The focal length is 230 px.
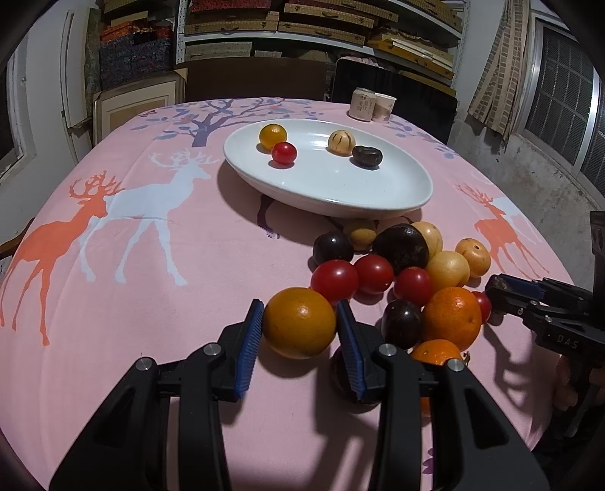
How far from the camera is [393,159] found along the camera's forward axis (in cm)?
31.1

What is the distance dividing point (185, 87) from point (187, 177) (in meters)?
1.230

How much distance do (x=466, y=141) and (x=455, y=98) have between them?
0.349 metres

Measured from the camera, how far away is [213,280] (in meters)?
0.155

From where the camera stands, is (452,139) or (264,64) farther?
(452,139)

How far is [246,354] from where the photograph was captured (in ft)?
0.263

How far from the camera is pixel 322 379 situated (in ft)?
0.387

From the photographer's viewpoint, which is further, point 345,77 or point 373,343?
point 345,77

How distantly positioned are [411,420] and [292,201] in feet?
0.556

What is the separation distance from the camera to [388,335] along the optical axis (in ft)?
0.414

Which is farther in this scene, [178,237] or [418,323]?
[178,237]

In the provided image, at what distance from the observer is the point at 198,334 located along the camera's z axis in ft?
0.410

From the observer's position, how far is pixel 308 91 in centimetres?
116.4

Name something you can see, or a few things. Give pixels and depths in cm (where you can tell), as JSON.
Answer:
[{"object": "white oval dish", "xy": [378, 204]}, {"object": "pink tablecloth", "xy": [151, 302], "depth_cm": 13.2}, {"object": "yellow-orange citrus", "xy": [298, 328], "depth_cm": 10.1}]

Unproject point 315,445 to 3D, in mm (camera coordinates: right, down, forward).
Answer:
(9, 103, 89)

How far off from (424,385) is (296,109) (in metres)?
0.615

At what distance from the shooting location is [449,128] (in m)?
1.350

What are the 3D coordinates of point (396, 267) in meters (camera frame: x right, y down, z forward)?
(0.075, 0.015, 0.167)
